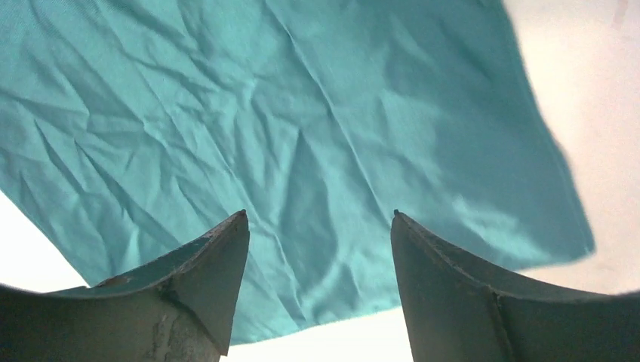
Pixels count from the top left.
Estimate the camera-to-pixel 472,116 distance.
22.2 cm
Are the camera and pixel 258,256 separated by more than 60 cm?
no
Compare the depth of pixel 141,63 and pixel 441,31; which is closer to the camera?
pixel 441,31
